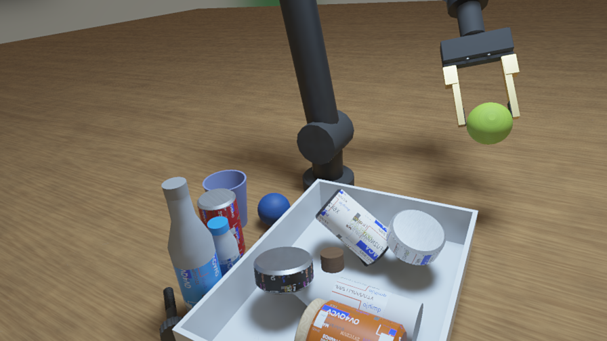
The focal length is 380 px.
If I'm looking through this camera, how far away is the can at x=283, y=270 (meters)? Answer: 0.506
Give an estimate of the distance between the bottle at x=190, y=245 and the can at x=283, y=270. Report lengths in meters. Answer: 0.126
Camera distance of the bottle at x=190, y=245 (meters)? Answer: 0.491
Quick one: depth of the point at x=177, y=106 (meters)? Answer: 1.531
